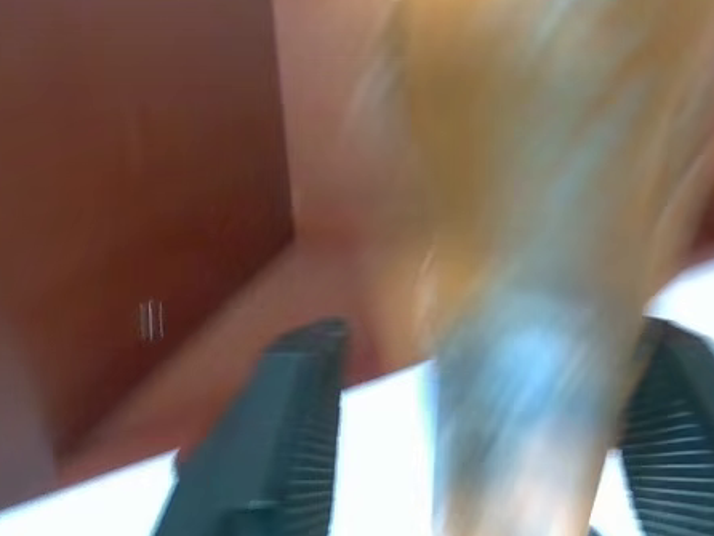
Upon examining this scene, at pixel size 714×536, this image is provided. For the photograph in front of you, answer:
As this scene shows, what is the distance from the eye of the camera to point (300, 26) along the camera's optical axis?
27.0cm

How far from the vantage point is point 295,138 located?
0.29 meters

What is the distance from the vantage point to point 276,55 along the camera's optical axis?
0.27m

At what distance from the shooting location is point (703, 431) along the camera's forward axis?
0.07 meters

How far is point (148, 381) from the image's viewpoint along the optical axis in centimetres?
20.0

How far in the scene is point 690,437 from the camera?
72 millimetres

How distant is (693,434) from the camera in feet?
0.23

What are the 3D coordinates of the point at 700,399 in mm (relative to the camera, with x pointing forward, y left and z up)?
(72, -41, -16)

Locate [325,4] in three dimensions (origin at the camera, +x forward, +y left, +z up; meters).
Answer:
(0.267, 0.013, 0.110)

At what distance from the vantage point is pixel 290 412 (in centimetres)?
7.6

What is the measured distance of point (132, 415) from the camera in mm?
191

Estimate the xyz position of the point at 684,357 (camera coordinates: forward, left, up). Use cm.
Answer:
(7.7, -4.2, -1.2)
